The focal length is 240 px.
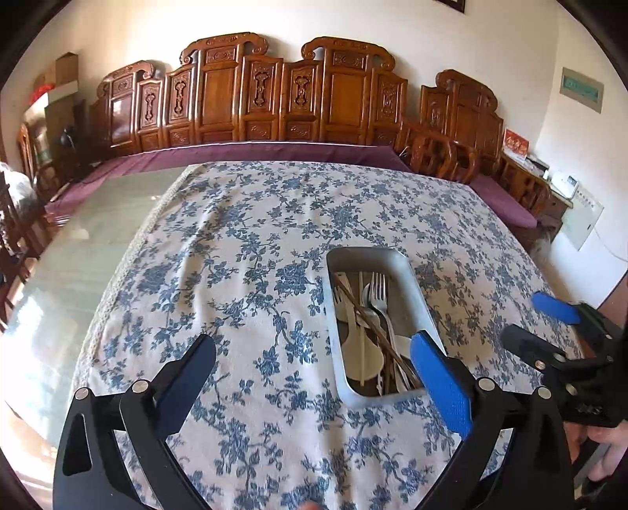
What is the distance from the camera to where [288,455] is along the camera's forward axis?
0.195 m

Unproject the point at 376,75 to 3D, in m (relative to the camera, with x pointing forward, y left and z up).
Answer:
(1.000, -0.348, 1.068)

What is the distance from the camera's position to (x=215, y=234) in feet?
1.379

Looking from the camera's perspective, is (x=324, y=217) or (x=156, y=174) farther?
(x=156, y=174)

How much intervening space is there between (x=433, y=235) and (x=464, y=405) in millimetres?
485

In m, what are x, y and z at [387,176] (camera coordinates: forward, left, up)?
(0.679, -0.225, 0.276)

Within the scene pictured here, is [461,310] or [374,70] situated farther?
[374,70]

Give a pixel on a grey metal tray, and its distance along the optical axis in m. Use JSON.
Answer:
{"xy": [367, 253], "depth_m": 0.356}

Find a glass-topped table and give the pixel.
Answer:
(98, 235)

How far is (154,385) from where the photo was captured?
0.219 feet

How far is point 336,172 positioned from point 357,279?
409 mm

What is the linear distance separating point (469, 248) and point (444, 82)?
50.83 inches

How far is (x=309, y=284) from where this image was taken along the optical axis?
361 mm

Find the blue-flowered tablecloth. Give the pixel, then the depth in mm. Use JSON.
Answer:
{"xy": [255, 235], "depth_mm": 427}

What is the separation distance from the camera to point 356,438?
21.2 centimetres

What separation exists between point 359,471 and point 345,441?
0.133ft

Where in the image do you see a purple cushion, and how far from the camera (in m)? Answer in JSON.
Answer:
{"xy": [275, 151], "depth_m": 1.042}

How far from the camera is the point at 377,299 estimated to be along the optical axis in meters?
0.334

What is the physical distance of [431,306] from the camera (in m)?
0.349

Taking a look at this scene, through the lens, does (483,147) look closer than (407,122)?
No

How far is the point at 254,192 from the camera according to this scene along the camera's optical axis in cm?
53.9
